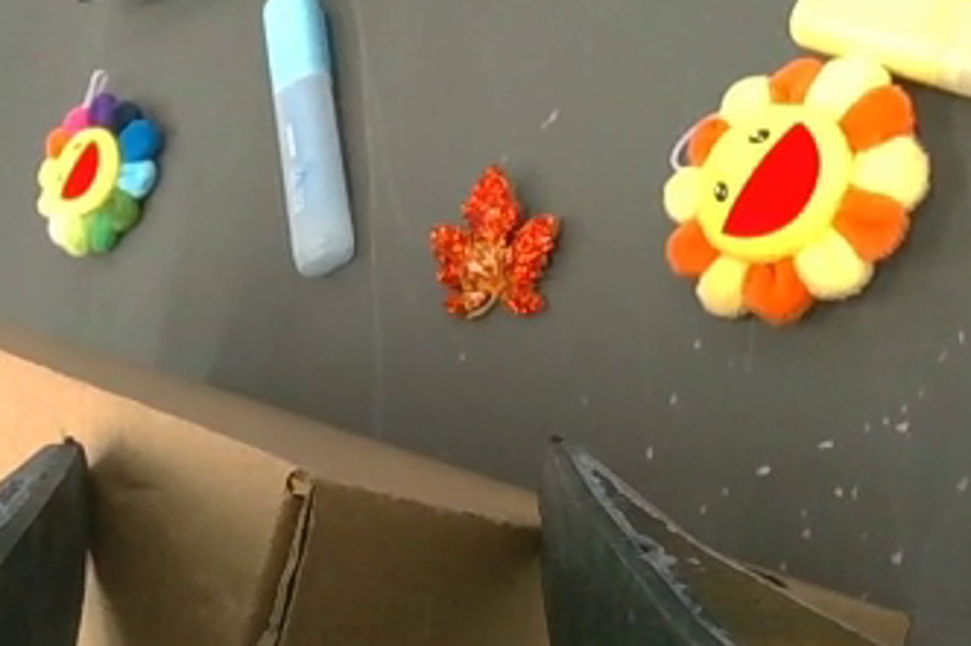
1. If the camera rolled a full turn around its lens axis, which side of the image would the sunflower toy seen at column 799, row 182 be on, right or left?
Right
2. Rotating the image by a half turn, which half holds the sunflower toy, left or right?
Left
